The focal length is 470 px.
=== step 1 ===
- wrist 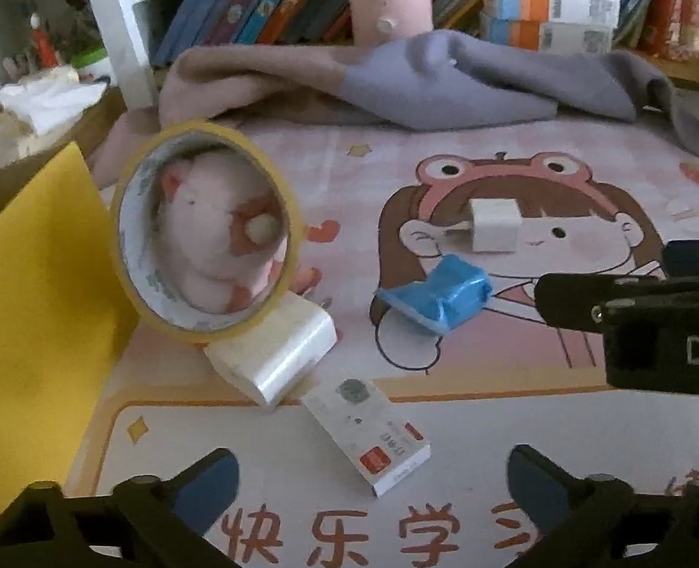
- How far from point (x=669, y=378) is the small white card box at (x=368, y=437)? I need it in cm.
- 13.0 cm
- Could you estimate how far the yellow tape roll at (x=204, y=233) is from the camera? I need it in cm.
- 19.5 cm
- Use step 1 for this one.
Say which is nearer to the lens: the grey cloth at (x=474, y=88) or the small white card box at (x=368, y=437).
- the small white card box
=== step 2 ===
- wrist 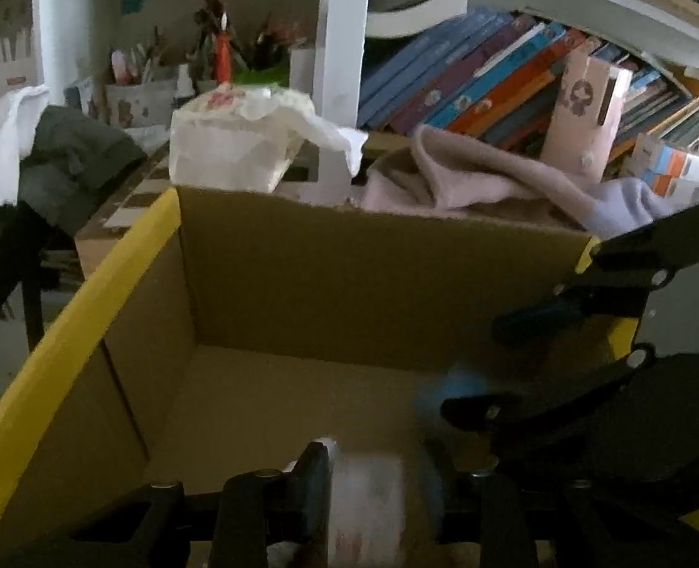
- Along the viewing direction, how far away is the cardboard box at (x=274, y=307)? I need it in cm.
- 27.8 cm
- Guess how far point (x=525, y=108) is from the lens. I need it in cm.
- 55.4 cm
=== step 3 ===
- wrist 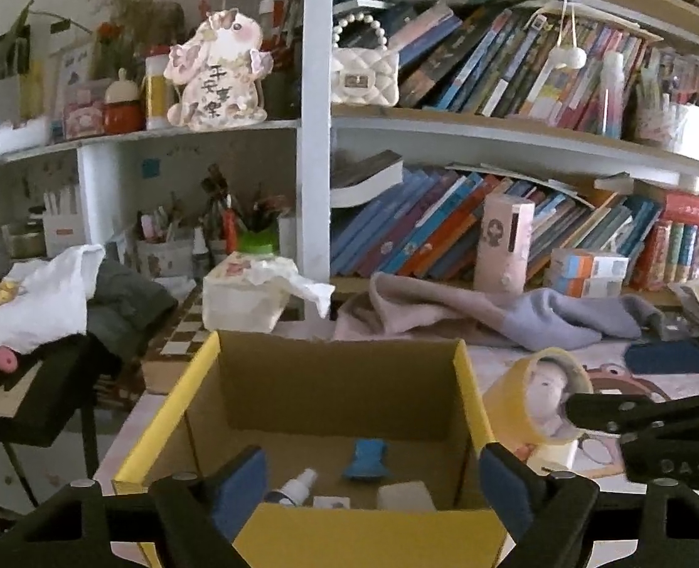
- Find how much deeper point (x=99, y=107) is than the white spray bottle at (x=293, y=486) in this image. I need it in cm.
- 32.6 cm
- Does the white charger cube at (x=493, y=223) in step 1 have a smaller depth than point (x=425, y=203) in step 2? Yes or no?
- yes
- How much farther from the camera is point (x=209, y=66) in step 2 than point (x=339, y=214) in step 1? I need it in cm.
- 29.4 cm
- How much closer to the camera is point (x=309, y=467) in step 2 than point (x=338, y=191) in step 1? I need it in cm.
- 23.2 cm
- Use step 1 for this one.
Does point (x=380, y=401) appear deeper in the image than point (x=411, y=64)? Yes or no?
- no
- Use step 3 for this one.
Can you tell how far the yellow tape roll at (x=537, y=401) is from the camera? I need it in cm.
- 40.3 cm
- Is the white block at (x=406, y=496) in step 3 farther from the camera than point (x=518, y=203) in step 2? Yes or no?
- no
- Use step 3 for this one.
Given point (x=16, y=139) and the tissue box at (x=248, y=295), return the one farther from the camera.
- point (x=16, y=139)
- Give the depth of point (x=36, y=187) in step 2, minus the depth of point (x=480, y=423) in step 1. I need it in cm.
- 20.7 cm
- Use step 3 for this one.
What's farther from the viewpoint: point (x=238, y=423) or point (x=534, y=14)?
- point (x=534, y=14)
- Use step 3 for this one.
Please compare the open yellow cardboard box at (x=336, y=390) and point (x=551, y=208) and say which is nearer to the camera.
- the open yellow cardboard box at (x=336, y=390)
